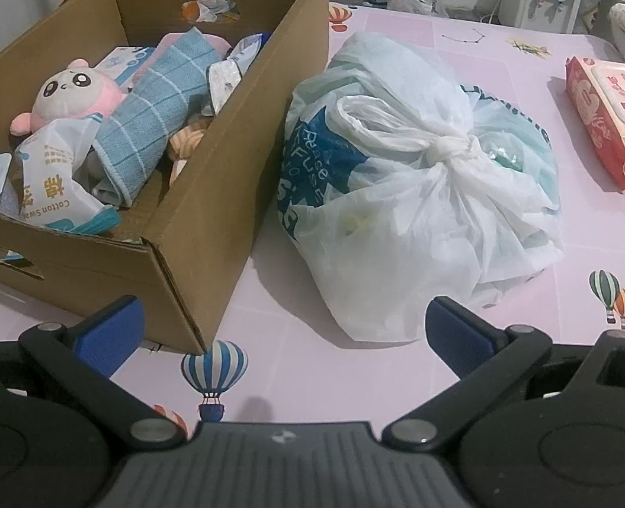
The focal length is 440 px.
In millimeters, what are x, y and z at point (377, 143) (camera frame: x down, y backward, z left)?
(-70, -273, -42)

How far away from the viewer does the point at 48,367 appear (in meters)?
0.071

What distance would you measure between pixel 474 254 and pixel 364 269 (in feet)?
0.228

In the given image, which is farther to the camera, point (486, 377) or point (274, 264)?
point (274, 264)

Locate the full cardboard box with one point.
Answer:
(182,243)

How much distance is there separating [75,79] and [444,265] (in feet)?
1.204

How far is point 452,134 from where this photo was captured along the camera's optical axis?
0.279 metres

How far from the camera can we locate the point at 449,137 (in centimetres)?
27.5

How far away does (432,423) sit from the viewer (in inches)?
2.55

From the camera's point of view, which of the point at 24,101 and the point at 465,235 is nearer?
the point at 465,235

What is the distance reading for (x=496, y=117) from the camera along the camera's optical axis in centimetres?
31.5

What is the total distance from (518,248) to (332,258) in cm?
13.0

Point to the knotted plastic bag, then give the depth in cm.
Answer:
(413,190), 25.6 cm

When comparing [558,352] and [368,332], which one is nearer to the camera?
[558,352]

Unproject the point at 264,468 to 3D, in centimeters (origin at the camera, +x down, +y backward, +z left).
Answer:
(2.9, -5.5, 0.6)

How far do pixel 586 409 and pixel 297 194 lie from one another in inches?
9.72

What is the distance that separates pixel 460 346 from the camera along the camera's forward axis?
0.108 m

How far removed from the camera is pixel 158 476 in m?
0.052

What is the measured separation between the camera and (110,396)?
6.8cm
